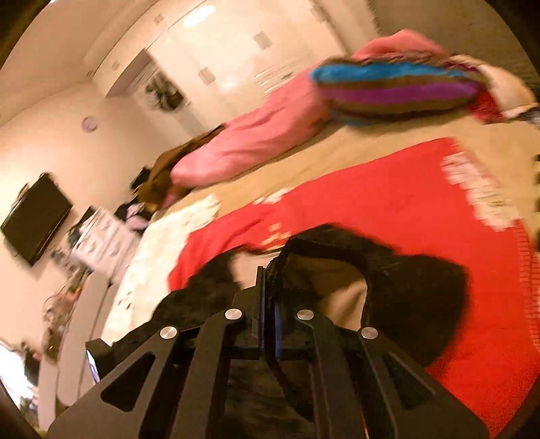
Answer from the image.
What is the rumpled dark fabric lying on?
The dark fabric is lying on the bed, on top of its bright cover.
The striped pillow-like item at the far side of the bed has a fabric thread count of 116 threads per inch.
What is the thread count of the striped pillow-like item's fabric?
116 threads per inch
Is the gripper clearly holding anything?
No, it isn't clearly holding anything, though it is in front of some dark fabric and may be touching it.
Is the red blanket at x=405, y=209 nearer to the camera than pixel x=252, y=261, or the other way round? Answer in JSON.
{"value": "red blanket at x=405, y=209"}
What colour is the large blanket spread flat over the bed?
The large blanket spread over the bed is red.
